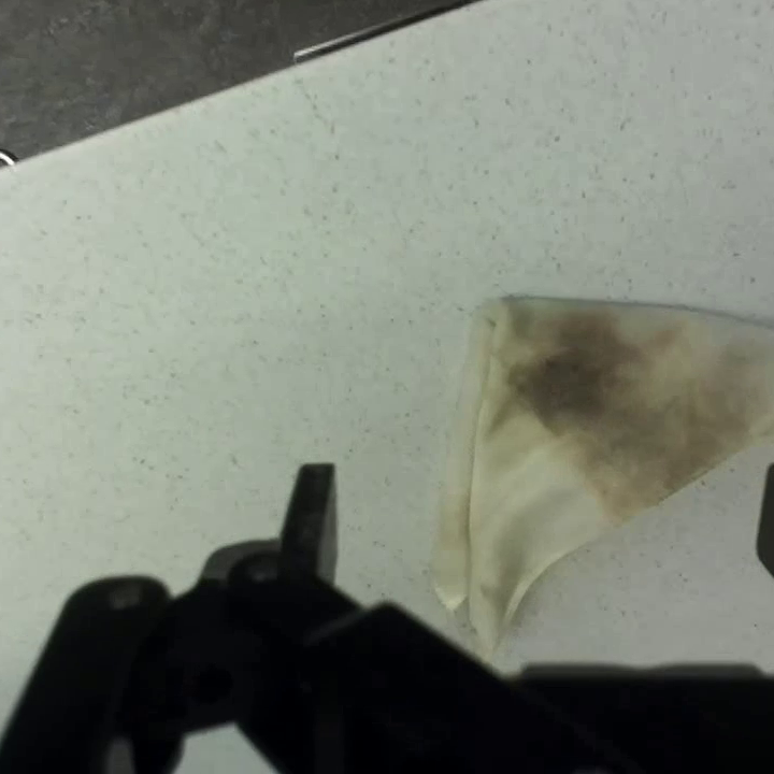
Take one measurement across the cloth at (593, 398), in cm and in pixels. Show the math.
Actual size: about 12.3 cm
Endpoints: (532, 299), (658, 502)
Size in the image = sqrt((658 - 532)^2 + (502 - 299)^2) = 239 px
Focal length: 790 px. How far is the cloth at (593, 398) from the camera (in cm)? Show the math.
Depth = focal length * actual size / size in the image = 790 * 12.3 / 239 = 40.7 cm
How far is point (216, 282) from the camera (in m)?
0.404
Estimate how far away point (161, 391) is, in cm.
42.5
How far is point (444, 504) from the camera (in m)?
0.444
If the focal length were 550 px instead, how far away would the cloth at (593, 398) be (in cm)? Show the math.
Depth = focal length * actual size / size in the image = 550 * 12.3 / 239 = 28.3 cm
